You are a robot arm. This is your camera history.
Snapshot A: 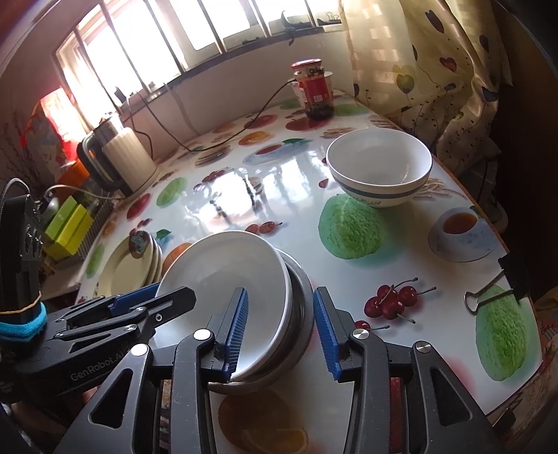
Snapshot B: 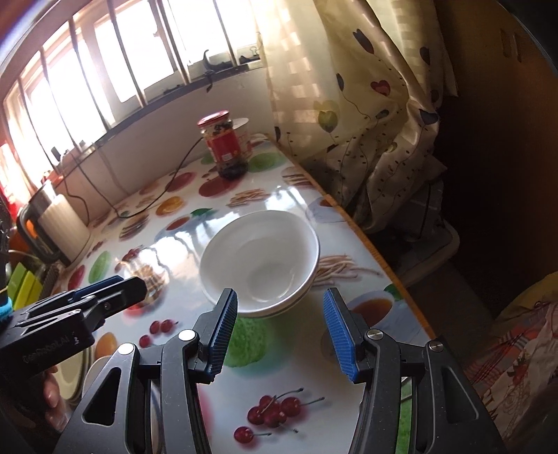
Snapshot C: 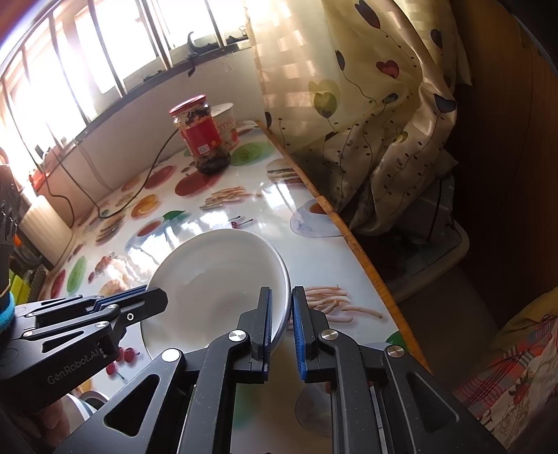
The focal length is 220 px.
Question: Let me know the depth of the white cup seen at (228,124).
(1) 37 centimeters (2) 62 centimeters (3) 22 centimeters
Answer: 1

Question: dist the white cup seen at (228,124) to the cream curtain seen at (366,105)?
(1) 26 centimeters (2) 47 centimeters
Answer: 1

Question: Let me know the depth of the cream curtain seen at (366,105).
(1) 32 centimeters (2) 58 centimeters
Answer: 1

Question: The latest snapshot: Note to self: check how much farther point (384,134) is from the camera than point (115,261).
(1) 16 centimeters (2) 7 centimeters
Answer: 2

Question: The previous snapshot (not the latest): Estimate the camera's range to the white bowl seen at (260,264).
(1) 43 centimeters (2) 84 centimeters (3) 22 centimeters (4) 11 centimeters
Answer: 3

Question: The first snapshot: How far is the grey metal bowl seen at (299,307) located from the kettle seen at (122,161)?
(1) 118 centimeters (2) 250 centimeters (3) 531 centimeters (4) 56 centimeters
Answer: 4

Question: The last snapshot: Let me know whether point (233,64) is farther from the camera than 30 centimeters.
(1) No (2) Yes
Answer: 2

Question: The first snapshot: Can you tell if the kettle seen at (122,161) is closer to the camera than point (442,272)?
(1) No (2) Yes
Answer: 1

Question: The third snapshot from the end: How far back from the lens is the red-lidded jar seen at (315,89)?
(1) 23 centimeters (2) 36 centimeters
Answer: 2

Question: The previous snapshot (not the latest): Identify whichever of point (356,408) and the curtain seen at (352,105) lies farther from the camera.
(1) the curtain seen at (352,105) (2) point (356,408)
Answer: 1

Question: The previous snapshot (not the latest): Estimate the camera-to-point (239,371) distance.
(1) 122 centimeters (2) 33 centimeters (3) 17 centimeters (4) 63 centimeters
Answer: 3

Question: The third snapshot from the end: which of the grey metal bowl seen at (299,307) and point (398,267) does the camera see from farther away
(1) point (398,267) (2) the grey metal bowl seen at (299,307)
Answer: 1

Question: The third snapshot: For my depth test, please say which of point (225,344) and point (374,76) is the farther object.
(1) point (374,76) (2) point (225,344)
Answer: 1

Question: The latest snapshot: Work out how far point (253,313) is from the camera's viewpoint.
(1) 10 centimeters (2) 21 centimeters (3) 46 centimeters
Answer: 1

